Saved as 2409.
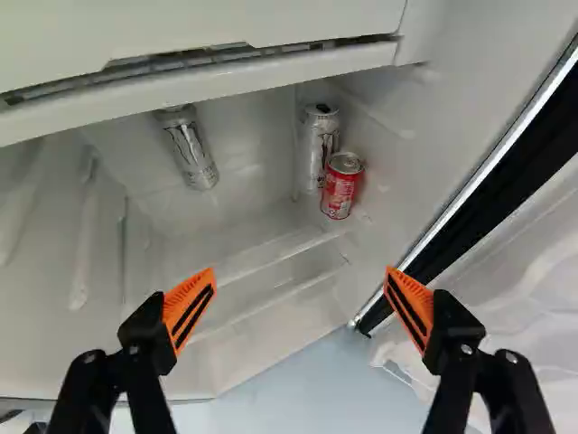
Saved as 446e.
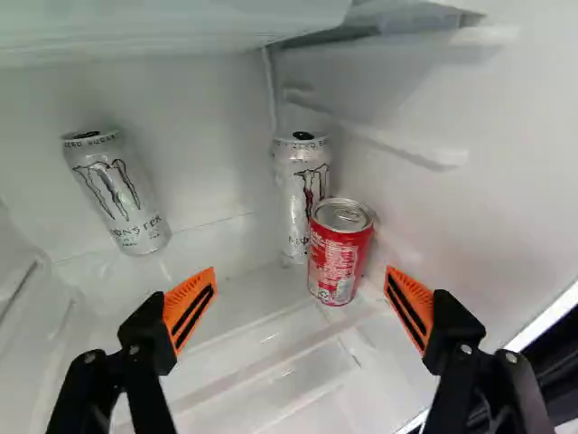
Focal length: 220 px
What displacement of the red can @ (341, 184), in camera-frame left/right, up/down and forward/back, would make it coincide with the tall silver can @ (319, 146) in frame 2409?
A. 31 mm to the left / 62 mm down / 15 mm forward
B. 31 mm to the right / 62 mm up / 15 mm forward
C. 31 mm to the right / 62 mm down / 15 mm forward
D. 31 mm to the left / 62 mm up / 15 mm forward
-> D
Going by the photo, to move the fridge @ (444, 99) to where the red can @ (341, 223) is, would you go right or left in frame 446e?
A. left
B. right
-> A
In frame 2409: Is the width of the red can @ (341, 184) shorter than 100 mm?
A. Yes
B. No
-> A
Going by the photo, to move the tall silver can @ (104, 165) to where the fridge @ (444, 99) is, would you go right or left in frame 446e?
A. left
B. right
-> B
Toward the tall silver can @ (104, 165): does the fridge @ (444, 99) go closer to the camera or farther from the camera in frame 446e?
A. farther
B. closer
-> A
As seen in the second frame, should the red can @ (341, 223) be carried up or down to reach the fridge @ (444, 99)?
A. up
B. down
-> A
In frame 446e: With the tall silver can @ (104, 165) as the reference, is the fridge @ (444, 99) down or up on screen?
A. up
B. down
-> A
